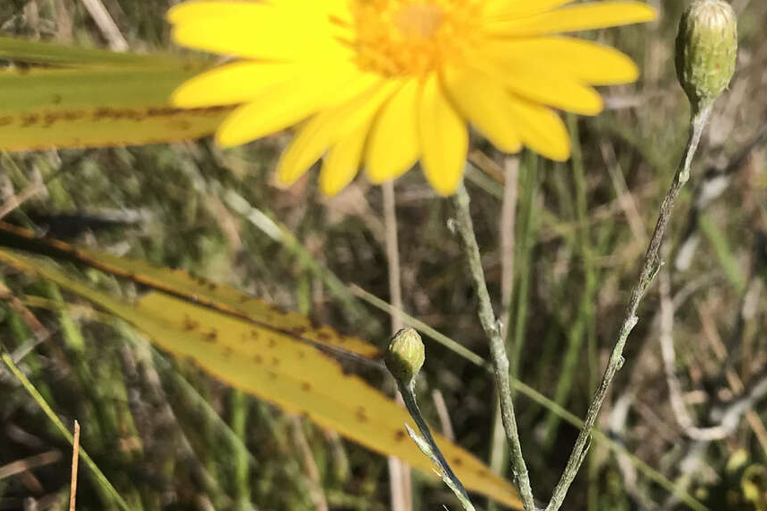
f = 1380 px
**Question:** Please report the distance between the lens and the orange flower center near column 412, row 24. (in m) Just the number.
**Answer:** 0.130

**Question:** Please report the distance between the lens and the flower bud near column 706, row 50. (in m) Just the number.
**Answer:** 0.114

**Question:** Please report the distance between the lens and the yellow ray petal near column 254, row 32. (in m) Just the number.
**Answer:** 0.125

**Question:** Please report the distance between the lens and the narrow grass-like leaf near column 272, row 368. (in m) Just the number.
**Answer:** 0.158

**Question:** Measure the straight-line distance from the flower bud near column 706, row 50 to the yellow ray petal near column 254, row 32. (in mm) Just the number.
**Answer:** 42

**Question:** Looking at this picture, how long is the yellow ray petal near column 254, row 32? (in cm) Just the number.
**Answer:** 1.6

